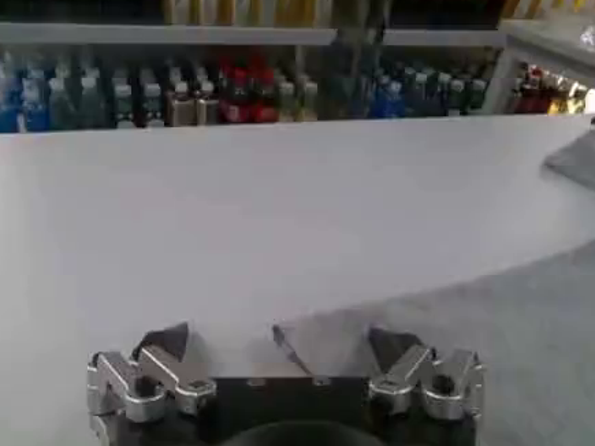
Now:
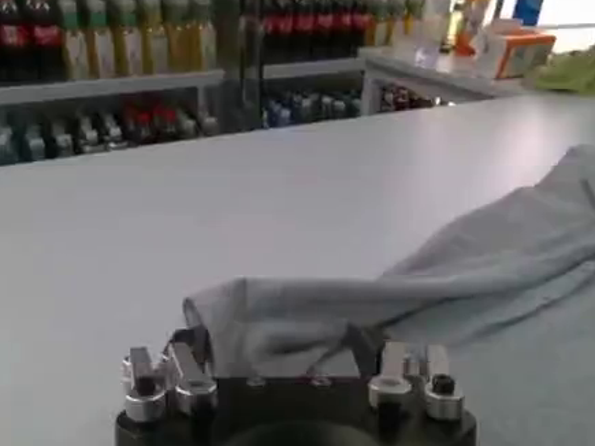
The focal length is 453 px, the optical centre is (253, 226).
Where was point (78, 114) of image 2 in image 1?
[169, 62]
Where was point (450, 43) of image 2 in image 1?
out of view
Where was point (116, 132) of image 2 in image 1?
[208, 87]
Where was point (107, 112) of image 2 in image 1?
[200, 64]
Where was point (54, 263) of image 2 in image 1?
[178, 302]
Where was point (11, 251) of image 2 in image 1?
[118, 269]
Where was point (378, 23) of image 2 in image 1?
out of view
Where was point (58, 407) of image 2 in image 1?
out of view
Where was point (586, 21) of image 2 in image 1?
out of view
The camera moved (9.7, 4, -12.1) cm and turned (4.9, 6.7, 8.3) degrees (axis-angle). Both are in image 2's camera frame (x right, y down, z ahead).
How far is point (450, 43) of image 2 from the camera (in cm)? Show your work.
Match in image 1: out of view, so can't triangulate
Depth ≈ 140.9 cm
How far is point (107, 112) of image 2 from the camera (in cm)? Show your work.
Match in image 1: (200, 64)
Lens distortion: small
Without the rotation = (200, 64) rotated by (-4.9, -6.7, -8.3) degrees = (127, 116)
Shift in x = 127 − 107 = 20 px
Pixels from centre = 127 − 253 = -126 px
Depth = (focal length × move right − pixels from centre × move ahead) / shift = (453 × 9.7 − (-126) × (-12.1)) / 20 = (4394.1 − 1524.6) / 20 = 2869.5 / 20 = 143.5 cm
